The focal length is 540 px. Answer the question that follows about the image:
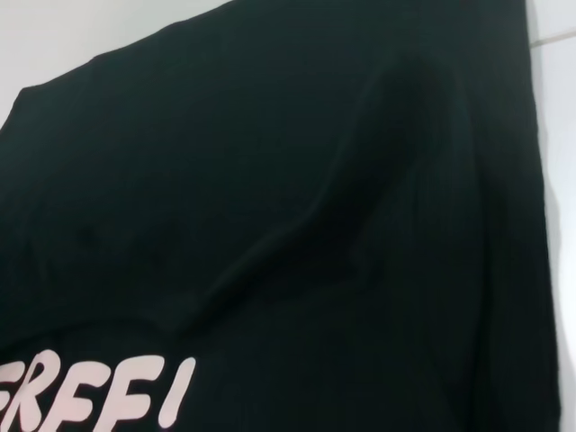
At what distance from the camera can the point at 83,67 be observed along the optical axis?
588mm

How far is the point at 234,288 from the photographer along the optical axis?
301 millimetres

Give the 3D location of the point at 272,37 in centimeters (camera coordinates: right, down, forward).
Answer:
(-1.7, -14.4, 43.7)

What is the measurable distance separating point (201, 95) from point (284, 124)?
108mm

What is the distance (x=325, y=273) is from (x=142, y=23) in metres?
0.418

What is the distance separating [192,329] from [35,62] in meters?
0.527

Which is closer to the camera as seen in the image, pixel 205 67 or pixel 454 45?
pixel 454 45

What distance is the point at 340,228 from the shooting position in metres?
0.291

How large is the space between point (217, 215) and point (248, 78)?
130 millimetres

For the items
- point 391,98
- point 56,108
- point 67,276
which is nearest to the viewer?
point 391,98

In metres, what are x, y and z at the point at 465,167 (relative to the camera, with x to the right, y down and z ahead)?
(0.086, -0.025, 0.272)

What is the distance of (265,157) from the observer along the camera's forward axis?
1.169 feet

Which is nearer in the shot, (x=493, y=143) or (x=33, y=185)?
(x=493, y=143)

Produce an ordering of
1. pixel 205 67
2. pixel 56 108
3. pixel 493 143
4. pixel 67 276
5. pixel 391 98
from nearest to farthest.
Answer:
pixel 493 143 → pixel 391 98 → pixel 67 276 → pixel 205 67 → pixel 56 108

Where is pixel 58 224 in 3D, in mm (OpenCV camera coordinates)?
(-183, 5, 429)

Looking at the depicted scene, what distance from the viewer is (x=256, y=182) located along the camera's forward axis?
1.137ft

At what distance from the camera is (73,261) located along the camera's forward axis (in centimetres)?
38.8

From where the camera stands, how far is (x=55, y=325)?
365mm

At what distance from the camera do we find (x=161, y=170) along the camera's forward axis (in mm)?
407

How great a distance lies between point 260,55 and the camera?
1.412 ft

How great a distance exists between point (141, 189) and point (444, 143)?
225 mm

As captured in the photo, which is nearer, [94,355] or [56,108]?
[94,355]

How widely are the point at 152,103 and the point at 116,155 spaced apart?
57 millimetres
